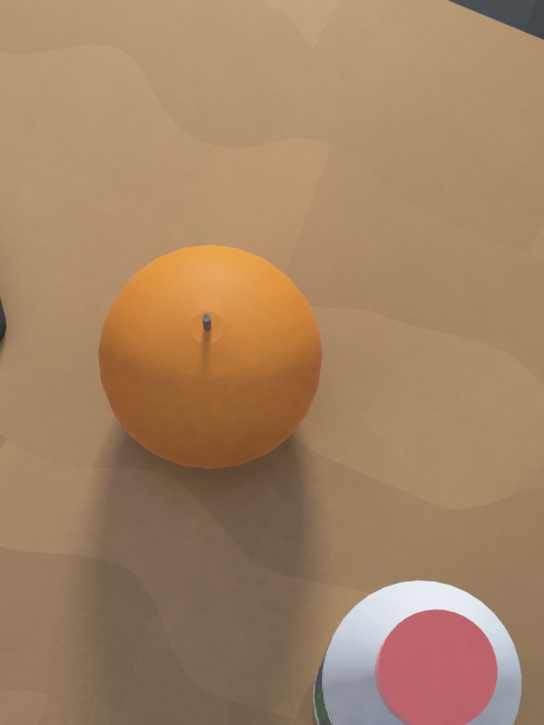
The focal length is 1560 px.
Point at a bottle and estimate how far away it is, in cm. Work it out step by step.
Position in the image: (418, 662)
Opposite edges: (325, 652), (516, 652)
Size in the image = 516 − 325 = 191 px
Real size ≈ 5.2 cm
Distance from the camera = focal length × real size / size in the image = 1560 × 5.2 / 191 = 42.5 cm
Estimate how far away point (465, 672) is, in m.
0.39
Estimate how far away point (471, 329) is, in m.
0.55
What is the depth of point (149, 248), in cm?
55.2
